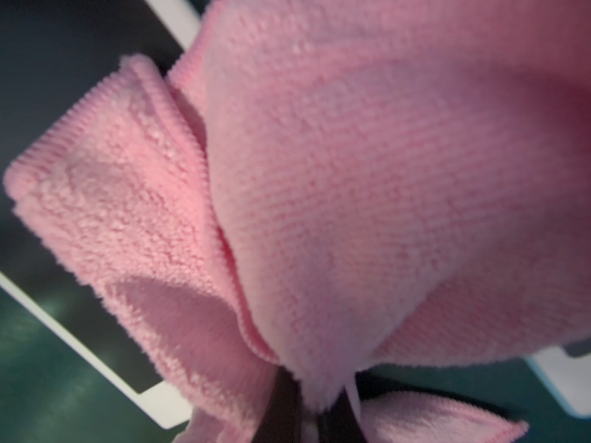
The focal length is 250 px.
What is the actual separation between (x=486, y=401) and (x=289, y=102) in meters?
0.140

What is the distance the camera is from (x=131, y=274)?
8.6cm

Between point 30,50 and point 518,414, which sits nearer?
point 30,50

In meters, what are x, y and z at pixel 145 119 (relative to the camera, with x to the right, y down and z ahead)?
(-0.043, -0.027, 0.071)

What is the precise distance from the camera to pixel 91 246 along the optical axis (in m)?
0.081

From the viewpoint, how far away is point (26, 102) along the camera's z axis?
3.19 inches

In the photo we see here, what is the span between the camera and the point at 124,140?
0.241 ft

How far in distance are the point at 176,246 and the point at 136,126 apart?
36 millimetres

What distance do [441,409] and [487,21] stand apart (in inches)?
5.34

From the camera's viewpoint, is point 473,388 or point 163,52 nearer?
point 163,52

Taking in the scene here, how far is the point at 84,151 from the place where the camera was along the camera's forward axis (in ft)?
0.251

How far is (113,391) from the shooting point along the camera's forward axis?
147 mm

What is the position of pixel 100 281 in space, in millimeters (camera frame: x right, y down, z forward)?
(-67, 19, 86)

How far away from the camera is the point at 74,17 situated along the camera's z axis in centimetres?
7.1

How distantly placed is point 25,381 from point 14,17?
195mm

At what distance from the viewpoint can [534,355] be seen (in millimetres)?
95
